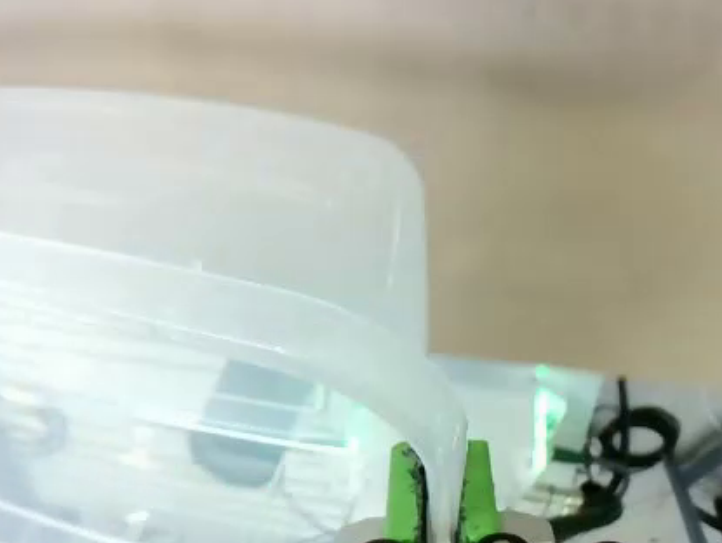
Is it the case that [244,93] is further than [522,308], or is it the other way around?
[522,308]

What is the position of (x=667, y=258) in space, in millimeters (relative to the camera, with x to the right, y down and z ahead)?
(140, -8, 268)

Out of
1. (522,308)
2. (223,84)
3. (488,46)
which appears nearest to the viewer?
(488,46)

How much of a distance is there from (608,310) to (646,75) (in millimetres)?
118

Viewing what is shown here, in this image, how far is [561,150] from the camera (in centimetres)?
25.2

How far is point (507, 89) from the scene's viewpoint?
0.243m

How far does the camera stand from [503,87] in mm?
243

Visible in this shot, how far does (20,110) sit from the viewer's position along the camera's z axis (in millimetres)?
287

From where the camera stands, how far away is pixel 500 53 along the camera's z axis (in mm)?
235

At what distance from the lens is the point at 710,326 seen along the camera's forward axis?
282 mm

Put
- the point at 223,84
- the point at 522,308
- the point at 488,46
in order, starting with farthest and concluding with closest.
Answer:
the point at 522,308 → the point at 223,84 → the point at 488,46

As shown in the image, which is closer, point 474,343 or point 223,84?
point 223,84

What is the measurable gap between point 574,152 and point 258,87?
0.136 metres

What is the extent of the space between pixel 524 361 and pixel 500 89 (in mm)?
144

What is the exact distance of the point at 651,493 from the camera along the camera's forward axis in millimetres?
1506

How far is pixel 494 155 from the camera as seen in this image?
260 millimetres

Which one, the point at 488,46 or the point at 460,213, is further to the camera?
the point at 460,213

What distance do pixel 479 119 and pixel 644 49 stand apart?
73mm

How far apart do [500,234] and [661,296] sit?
8.6 cm

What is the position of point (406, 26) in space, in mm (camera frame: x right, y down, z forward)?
(16, -97, 237)

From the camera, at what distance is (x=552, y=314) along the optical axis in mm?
299

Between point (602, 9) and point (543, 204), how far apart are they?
0.294 feet

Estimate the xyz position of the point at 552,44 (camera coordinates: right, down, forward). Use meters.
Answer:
(0.072, -0.090, 0.228)
